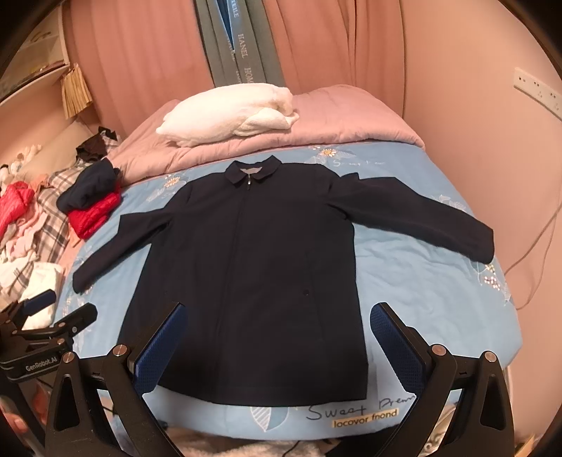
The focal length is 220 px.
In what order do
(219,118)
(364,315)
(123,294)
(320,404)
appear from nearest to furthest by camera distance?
1. (320,404)
2. (364,315)
3. (123,294)
4. (219,118)

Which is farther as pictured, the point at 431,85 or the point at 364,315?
the point at 431,85

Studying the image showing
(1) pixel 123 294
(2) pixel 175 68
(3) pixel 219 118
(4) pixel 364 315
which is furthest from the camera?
(2) pixel 175 68

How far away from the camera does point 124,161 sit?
2.269ft

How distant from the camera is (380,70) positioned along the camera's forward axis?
906 mm

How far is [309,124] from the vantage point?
669mm

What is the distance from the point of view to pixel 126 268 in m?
0.465

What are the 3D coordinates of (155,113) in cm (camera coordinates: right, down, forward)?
(-75.5, -75.7, 97.0)

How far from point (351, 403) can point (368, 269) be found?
0.754ft

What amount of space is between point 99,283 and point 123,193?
42.0 centimetres

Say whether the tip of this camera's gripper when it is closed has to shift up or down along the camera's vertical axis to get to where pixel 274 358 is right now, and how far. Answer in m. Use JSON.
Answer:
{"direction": "down", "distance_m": 0.141}

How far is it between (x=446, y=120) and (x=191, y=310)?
129.4 centimetres

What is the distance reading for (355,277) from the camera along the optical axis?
1.143 feet

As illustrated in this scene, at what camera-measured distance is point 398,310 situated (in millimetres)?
301

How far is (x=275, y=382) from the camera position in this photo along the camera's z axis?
0.263 m

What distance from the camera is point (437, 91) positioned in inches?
26.93

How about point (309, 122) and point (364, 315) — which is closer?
point (364, 315)

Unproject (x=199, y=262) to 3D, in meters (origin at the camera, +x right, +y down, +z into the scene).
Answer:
(-0.170, 0.048, 0.425)

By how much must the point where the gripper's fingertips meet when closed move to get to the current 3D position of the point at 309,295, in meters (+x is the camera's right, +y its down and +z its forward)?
(0.047, 0.056, 0.214)

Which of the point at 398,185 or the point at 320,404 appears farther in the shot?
the point at 398,185

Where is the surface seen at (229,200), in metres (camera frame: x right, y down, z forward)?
(-0.132, -0.100, 0.542)

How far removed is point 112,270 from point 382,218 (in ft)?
2.282

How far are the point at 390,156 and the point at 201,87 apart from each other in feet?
3.619

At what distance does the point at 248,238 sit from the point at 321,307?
0.682 ft

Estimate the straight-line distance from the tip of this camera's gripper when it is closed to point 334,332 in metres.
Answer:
0.212

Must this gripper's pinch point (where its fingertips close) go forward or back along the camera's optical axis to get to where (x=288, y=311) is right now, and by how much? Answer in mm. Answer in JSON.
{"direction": "forward", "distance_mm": 203}

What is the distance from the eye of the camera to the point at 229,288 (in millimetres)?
376
